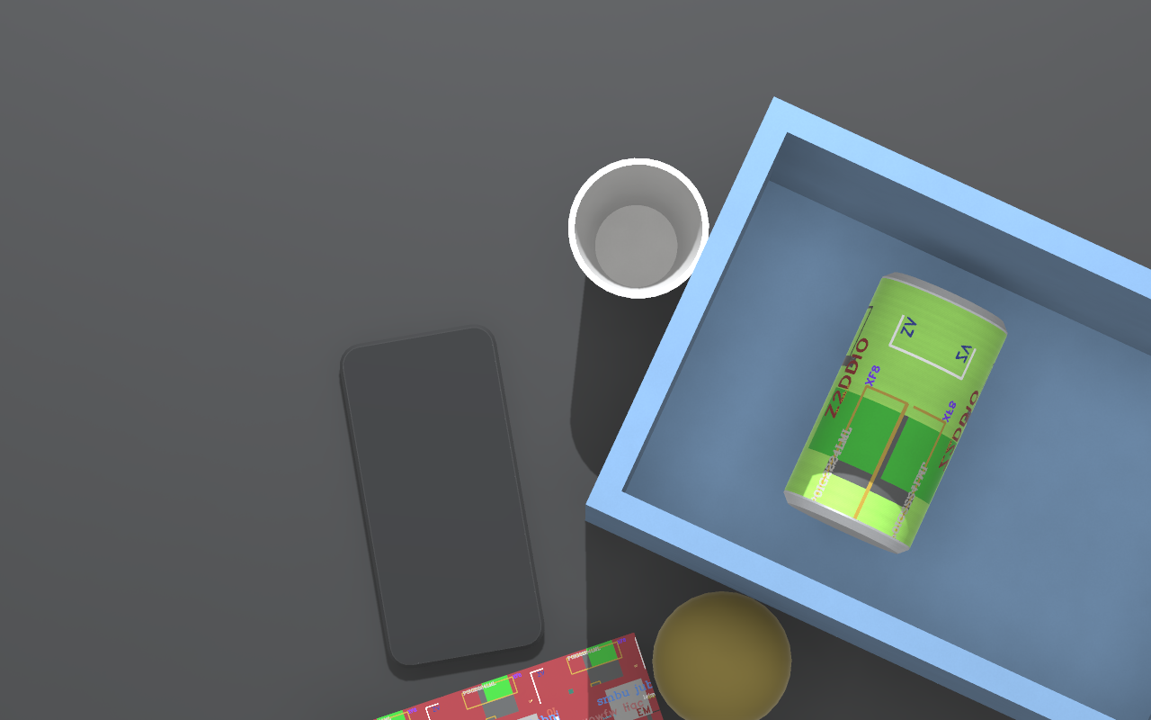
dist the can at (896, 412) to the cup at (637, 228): 0.5 ft
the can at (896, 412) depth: 7.9 ft
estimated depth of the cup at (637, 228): 8.1 ft
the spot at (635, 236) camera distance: 8.1 ft
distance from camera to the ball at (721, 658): 7.9 ft
